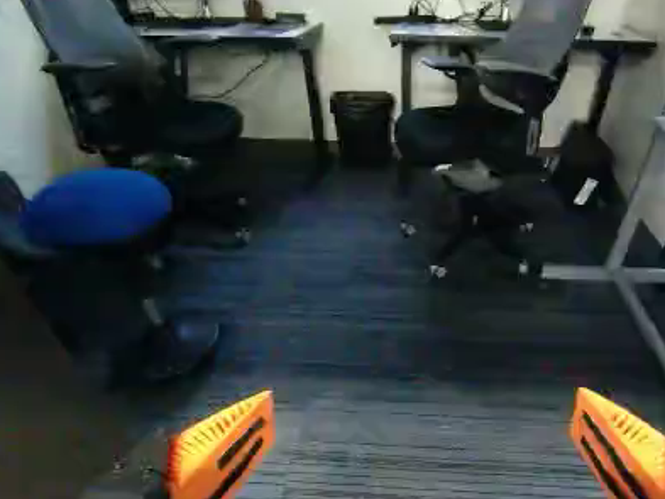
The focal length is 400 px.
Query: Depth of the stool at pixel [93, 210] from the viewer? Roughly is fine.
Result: The z-distance from the camera to the stool at pixel [93, 210] is 108 cm.
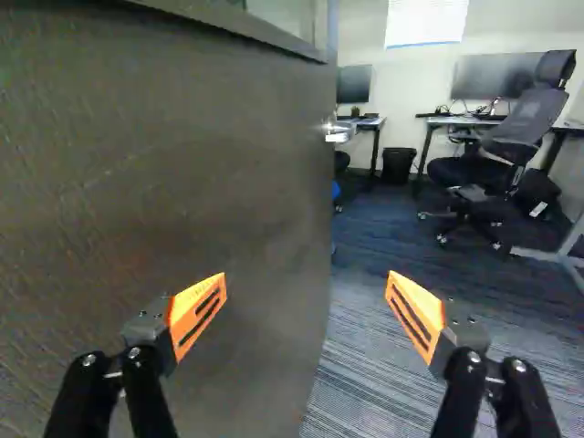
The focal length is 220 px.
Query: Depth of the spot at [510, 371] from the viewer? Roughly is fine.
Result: The z-distance from the camera to the spot at [510, 371] is 10 cm.
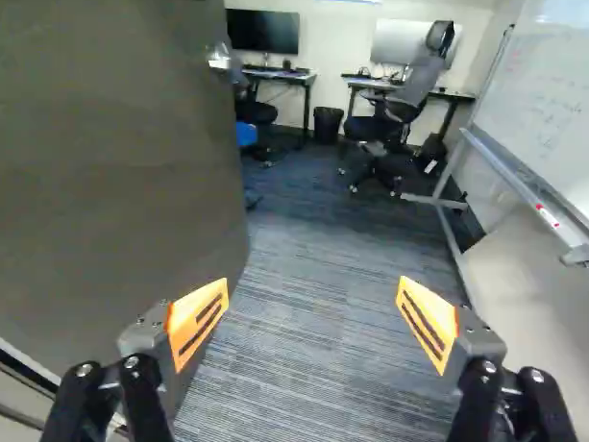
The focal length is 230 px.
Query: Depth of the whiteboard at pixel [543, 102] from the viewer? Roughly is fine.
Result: The z-distance from the camera to the whiteboard at pixel [543, 102] is 89 cm.
